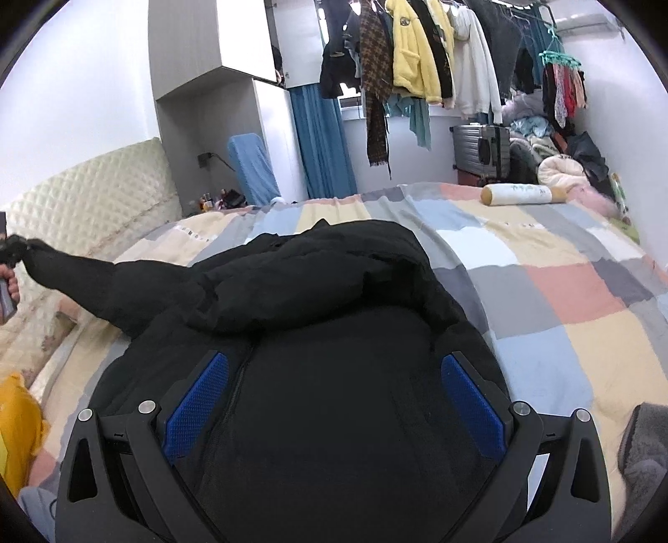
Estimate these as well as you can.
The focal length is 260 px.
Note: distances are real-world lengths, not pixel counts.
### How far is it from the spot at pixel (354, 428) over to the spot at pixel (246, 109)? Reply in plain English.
Approximately 1575mm.

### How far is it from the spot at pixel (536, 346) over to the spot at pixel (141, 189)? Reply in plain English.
Approximately 1369mm.

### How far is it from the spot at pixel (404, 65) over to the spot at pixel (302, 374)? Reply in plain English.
Approximately 1326mm.

